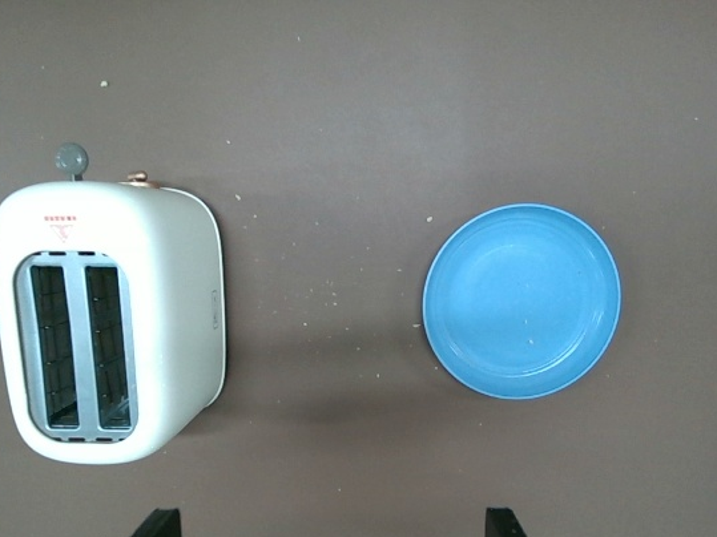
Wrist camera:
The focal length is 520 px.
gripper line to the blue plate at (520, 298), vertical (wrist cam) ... 57 millimeters up.
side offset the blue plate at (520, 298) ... 168 millimeters right.
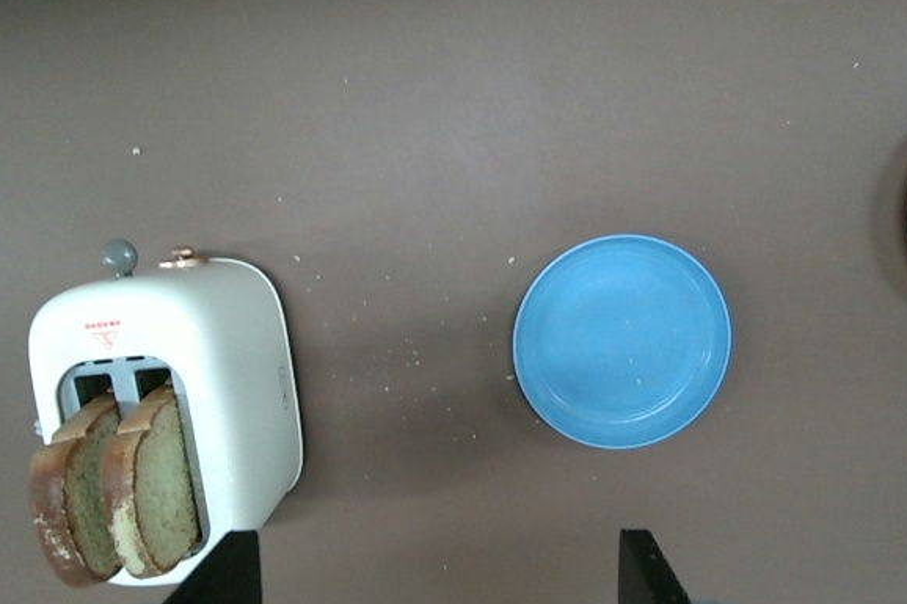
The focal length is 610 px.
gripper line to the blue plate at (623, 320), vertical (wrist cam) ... 19 millimeters up.
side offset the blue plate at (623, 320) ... 142 millimeters right.
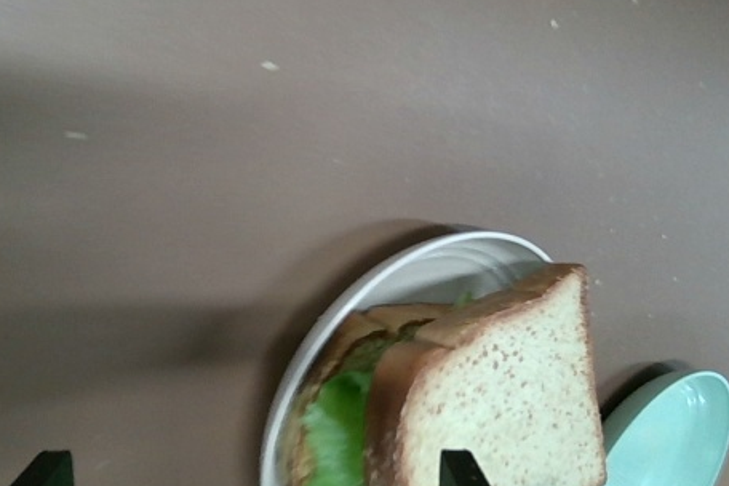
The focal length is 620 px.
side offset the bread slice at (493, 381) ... 89 millimeters right.
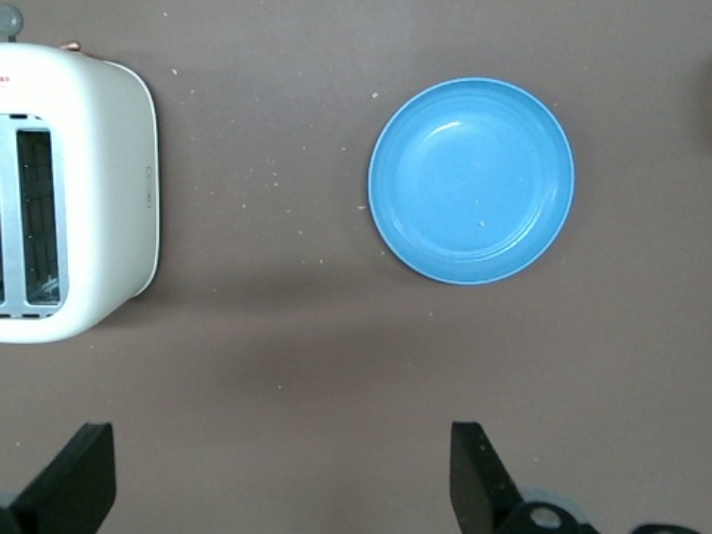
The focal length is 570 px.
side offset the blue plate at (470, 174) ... 158 millimeters right.
